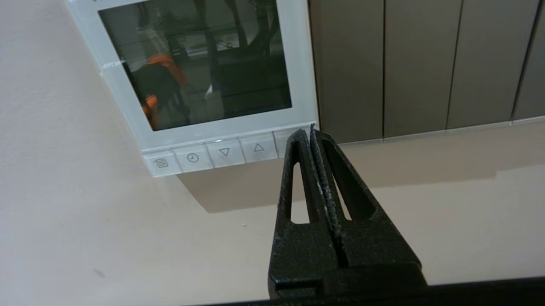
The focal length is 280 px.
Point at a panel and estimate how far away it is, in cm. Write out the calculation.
Location: (417, 64)
Opposite edges: (385, 68), (453, 68)
Span in pixels = 453 - 385 = 68 px
Actual span ≈ 2.8 cm
Distance = focal length · actual span / span in pixels = 280 · 2.8 / 68 = 11.5 cm
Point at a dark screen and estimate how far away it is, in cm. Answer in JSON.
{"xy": [199, 64], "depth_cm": 10.6}
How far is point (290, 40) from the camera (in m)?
0.101
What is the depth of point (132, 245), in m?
0.183
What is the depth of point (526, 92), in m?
0.116
